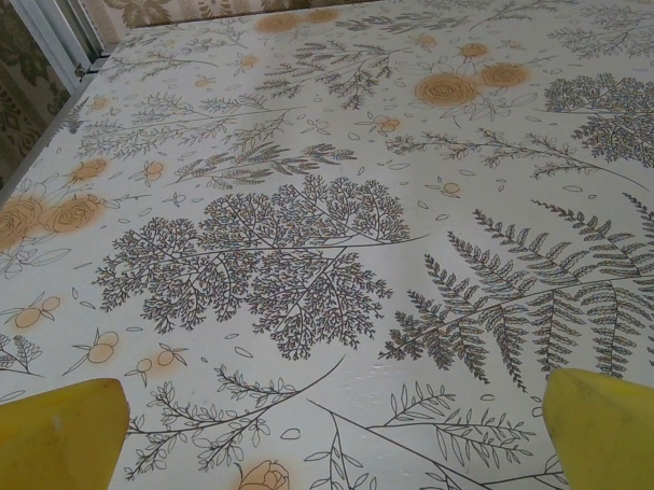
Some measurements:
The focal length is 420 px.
camera range to the spot at pixel x=106, y=221 ... 0.23m
line length the spot at pixel x=106, y=221 to the spot at pixel x=589, y=425 ... 0.24m
camera-to-spot at pixel x=224, y=173 distance ... 0.25m
range to the spot at pixel x=137, y=358 ... 0.18m
3D dist the spot at pixel x=592, y=337 to the spot at pixel x=137, y=358 ... 0.18m
